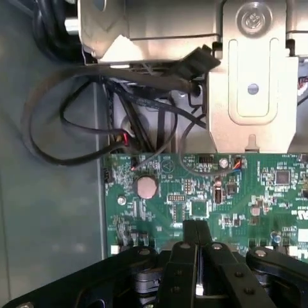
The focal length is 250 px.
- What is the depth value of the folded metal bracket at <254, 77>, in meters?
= 0.133
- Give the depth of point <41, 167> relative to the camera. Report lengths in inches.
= 5.8
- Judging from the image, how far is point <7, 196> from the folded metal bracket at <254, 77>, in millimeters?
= 137
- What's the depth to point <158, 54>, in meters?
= 0.145
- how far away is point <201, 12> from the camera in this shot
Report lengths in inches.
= 5.3
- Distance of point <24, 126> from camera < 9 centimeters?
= no
